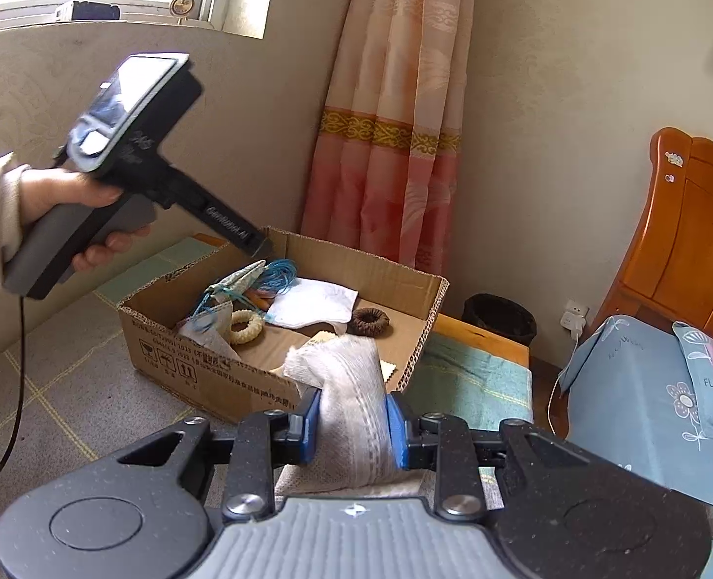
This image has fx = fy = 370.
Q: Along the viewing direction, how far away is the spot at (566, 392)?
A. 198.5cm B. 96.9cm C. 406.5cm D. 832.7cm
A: B
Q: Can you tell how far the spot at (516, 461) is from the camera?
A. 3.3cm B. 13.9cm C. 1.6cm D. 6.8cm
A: D
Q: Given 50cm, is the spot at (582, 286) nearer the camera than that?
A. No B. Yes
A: A
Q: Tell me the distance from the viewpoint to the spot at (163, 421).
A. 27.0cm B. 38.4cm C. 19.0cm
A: A
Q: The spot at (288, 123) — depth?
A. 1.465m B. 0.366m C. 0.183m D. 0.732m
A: D
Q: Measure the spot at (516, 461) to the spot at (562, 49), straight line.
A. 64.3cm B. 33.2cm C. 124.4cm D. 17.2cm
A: C
